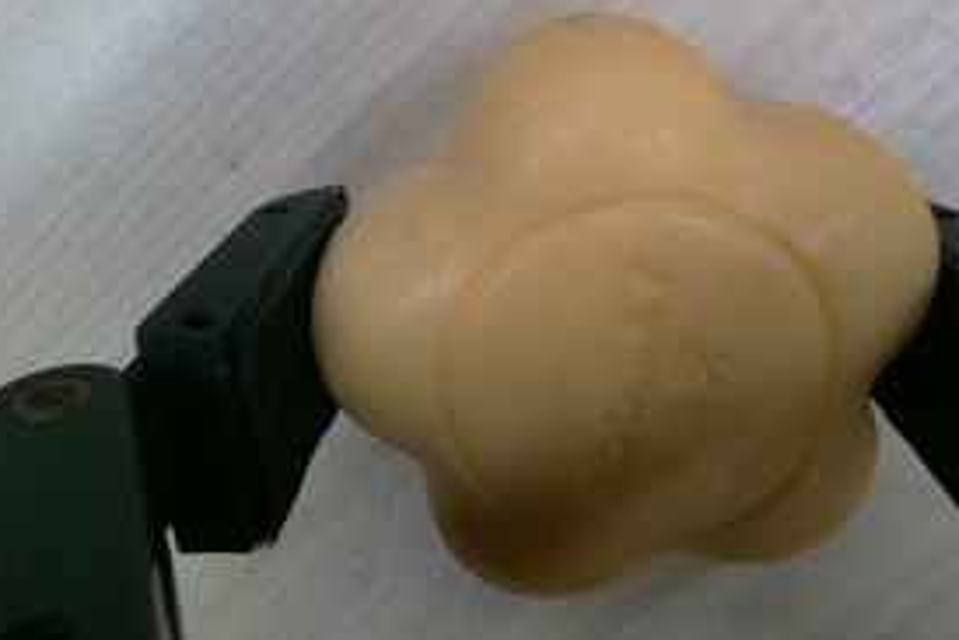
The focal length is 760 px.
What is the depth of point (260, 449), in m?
0.071
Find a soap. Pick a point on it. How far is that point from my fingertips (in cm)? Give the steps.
Where the fingertips would meet: pixel (621, 255), depth ~ 11.2 cm
Soap: pixel (621, 295), depth ~ 6.9 cm
Ahead = object depth - fingertip depth = 6.9 - 11.2 = -4.3 cm
Right of the fingertips ~ -0.4 cm
Down from the fingertips ~ 0.3 cm
Total distance = sqrt(ahead**2 + right**2 + down**2) = sqrt((-4.3)**2 + (-0.4)**2 + 0.3**2) = 4.3 cm
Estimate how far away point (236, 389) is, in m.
0.069
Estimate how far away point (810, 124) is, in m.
0.077
